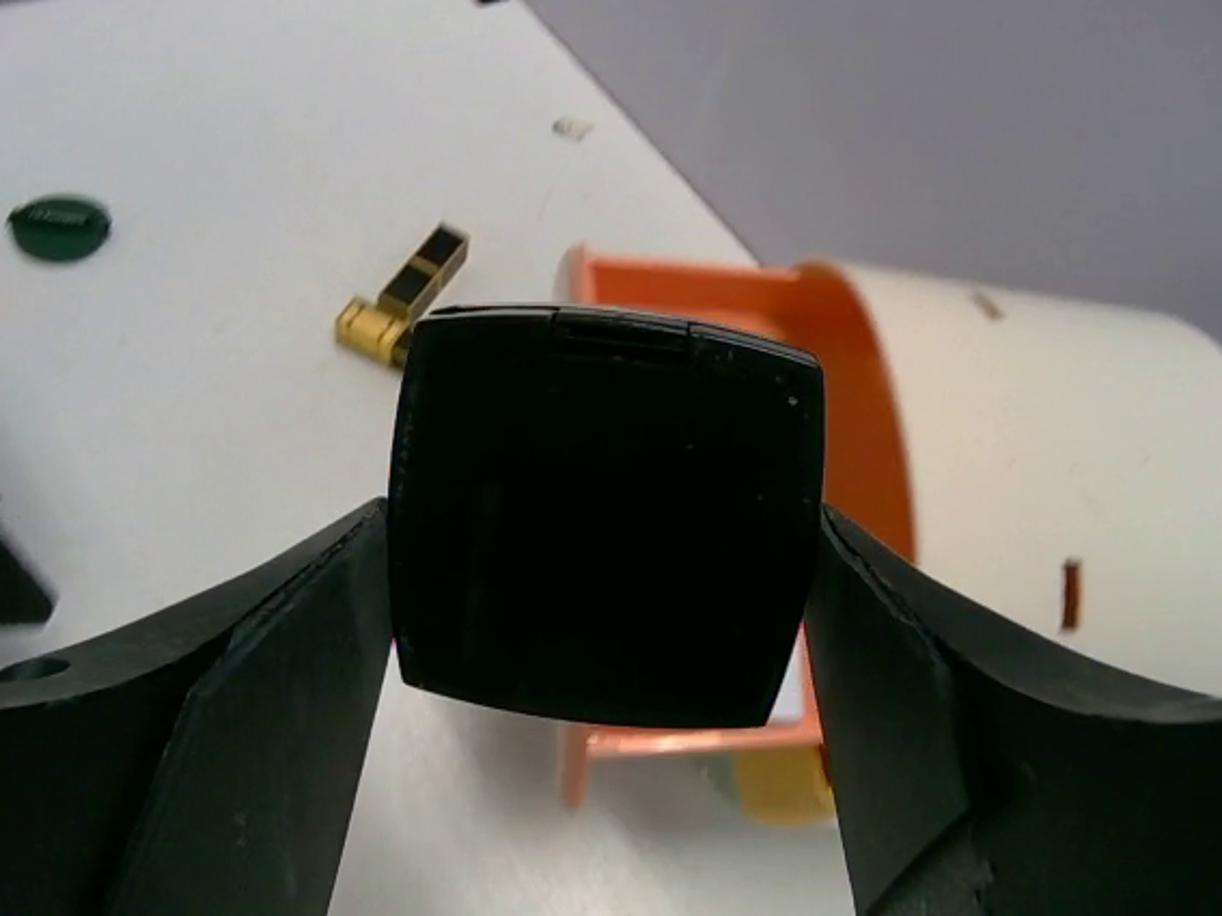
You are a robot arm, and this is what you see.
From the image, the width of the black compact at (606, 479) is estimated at 0.07 metres.
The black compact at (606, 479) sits 0.13 metres from the camera.
